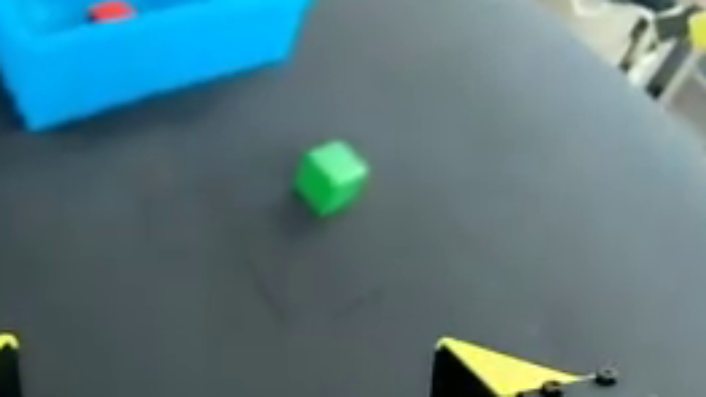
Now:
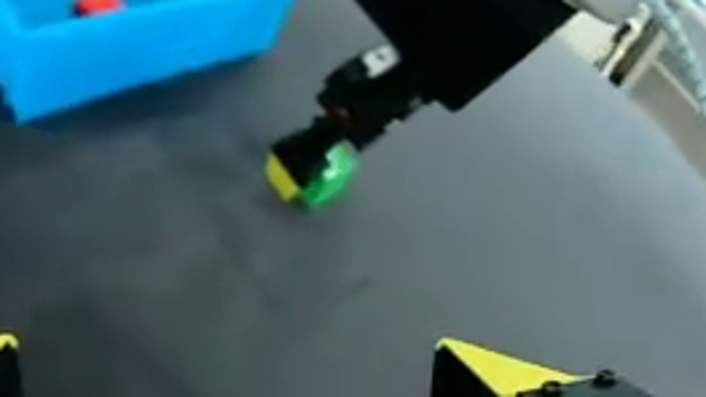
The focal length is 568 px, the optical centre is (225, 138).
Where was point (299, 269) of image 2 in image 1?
[310, 276]
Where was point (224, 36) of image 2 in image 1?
[240, 45]
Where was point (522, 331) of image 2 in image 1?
[544, 343]
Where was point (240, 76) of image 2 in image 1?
[254, 84]
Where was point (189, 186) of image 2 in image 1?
[201, 193]
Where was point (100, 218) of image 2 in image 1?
[110, 223]
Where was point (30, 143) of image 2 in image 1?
[44, 150]
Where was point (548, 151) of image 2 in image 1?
[576, 159]
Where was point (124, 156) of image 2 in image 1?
[137, 164]
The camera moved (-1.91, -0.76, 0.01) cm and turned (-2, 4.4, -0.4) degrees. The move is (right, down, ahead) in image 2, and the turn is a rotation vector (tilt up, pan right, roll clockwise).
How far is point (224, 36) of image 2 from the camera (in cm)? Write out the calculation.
Match in image 1: (240, 45)
Lens distortion: small
With the camera's turn undone = (240, 45) rotated by (2, -4.4, 0.4) degrees = (197, 24)
Shift in x = 197 - 224 = -27 px
Pixels from centre = 197 - 225 = -28 px
Depth = (focal length * move right - pixels from centre * move ahead) / shift = (568 * (-1.91) - (-28) * 0.01) / (-27) = (-1084.88 - (-0.28)) / (-27) = -1084.6 / (-27) = 40.2 cm
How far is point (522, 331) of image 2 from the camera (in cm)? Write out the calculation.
Match in image 1: (544, 343)
Lens distortion: too large to triangulate
Depth ≈ 33.5 cm
